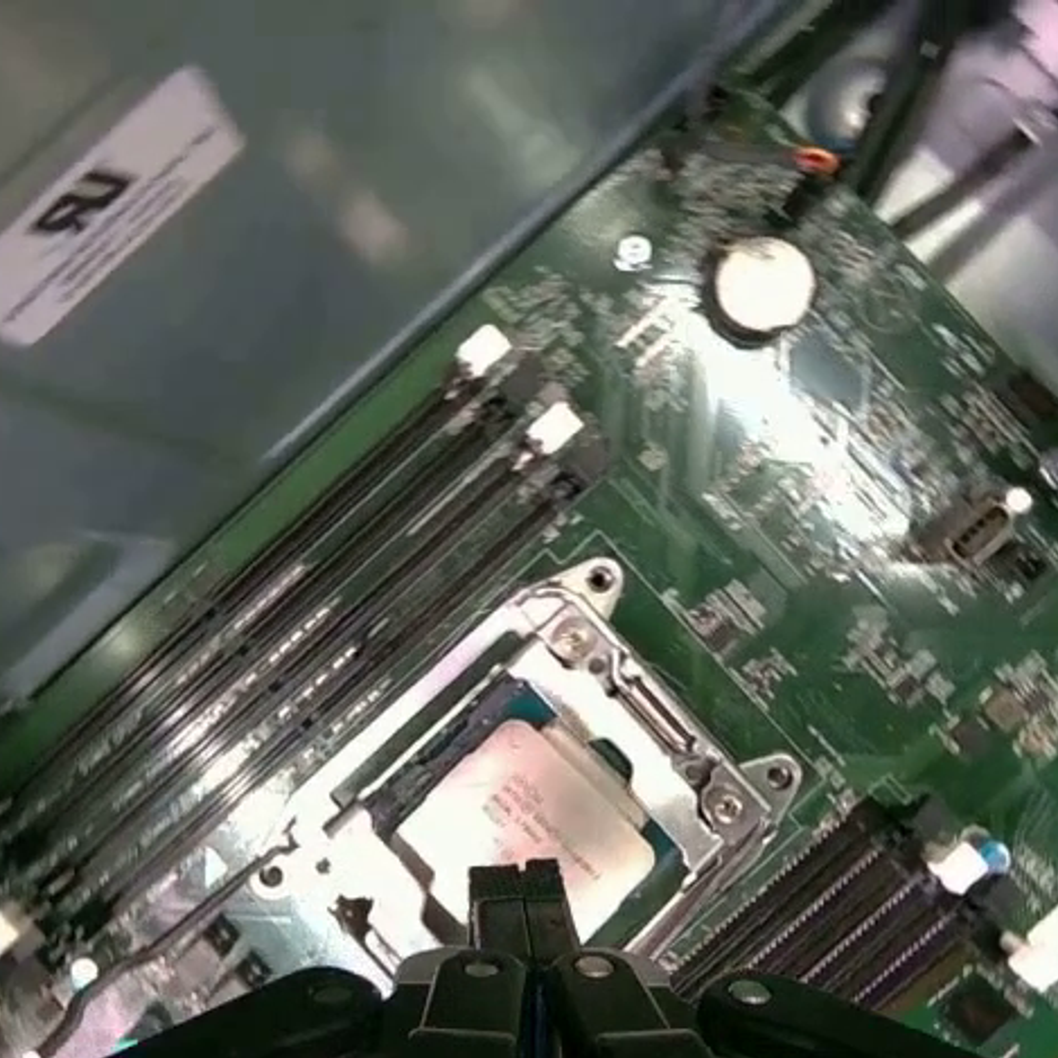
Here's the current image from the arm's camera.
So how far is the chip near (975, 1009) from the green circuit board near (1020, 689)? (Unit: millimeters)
64

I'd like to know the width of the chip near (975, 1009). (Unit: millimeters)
11

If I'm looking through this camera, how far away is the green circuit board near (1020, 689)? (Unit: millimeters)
187

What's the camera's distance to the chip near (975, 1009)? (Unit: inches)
6.6

